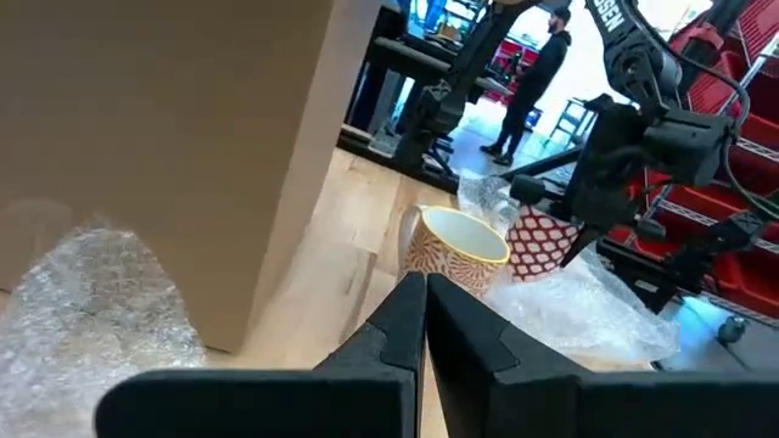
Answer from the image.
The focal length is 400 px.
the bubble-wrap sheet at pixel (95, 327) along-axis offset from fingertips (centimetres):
7
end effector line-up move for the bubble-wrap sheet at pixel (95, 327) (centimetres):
left by 16, down by 6
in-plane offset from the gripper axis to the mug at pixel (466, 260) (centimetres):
right by 5, down by 8
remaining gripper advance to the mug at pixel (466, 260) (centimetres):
18
